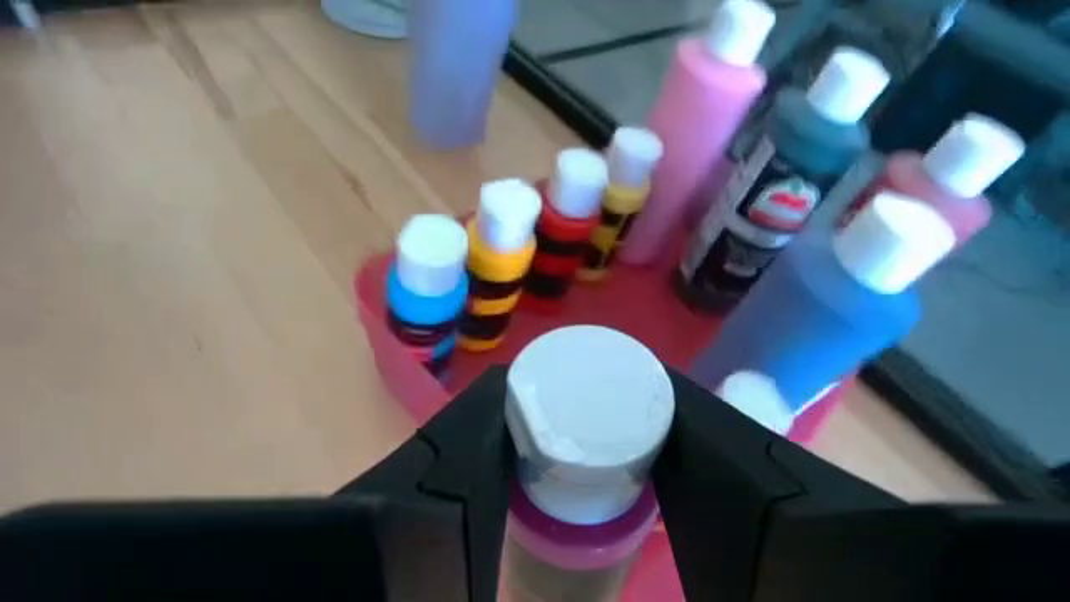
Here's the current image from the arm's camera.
Reading the image line by line, starting at the top like a page of text, which of the white cap at column 589, row 395 or the bottle at column 714, row 81 comes later?
The white cap

If a hook dragged the bottle at column 714, row 81 horizontally until it lined up with the picture's centre, would it move right or left?
Left

Under the convention that brightness falls off with distance from the lens in a depth image, which object shows up more brightly, the bottle at column 714, row 81 or the white cap at column 589, row 395?
The white cap

